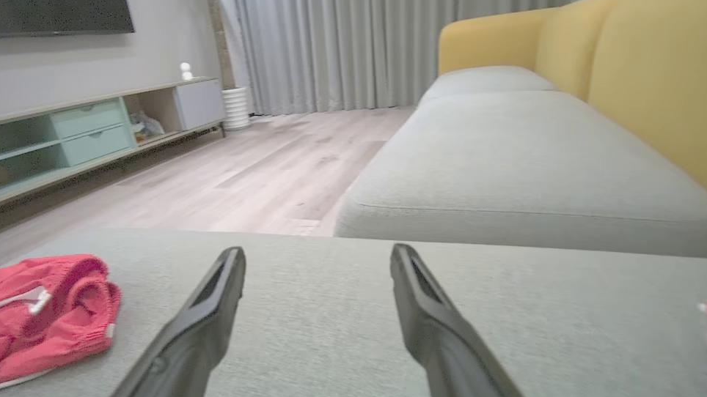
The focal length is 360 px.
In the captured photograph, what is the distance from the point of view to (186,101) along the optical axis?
8.495 feet

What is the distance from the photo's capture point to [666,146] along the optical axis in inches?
30.09

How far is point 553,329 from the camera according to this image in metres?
0.248

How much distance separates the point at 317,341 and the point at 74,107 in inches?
87.52

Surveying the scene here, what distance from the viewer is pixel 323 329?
0.837 ft

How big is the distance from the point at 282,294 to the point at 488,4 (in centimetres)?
346.3

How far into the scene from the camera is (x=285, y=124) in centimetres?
333.5

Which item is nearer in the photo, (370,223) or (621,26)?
(370,223)

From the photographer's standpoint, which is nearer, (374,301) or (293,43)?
(374,301)

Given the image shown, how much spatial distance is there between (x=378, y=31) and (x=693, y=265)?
3456 mm

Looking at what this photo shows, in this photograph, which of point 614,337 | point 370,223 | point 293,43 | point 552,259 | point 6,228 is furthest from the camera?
point 293,43

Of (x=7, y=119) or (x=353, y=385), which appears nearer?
(x=353, y=385)

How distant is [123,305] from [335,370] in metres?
0.214

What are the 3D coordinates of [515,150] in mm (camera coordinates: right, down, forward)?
(285, -83, 687)

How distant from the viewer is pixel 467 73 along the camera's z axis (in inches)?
87.13

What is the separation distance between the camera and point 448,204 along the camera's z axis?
1.878 ft

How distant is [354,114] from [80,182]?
2.234 meters

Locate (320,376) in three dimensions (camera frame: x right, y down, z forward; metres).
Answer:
(-0.021, 0.111, 0.216)

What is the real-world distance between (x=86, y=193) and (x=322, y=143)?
4.810 ft

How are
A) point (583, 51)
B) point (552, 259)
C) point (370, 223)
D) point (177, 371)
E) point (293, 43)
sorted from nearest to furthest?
1. point (177, 371)
2. point (552, 259)
3. point (370, 223)
4. point (583, 51)
5. point (293, 43)

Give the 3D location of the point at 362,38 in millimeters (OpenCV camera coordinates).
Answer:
(72, -1459, 3469)

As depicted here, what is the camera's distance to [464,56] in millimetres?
2692

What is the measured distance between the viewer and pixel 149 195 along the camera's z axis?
1.797 metres
